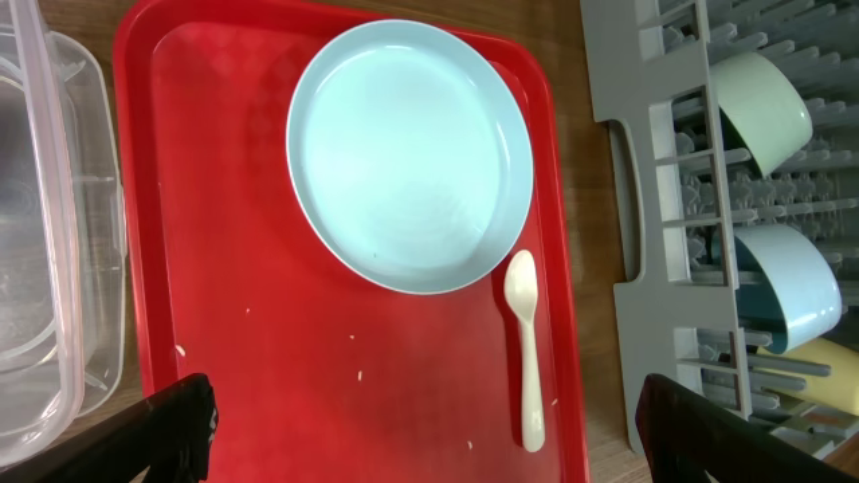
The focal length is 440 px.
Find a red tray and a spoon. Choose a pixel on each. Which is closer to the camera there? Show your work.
Red tray: pixel (285, 326), depth: about 26.4 cm
Spoon: pixel (520, 281), depth: about 33.9 cm
Depths: 26.4 < 33.9
Answer: red tray
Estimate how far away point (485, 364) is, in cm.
33.0
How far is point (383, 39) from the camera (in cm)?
29.2
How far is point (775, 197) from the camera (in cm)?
51.9
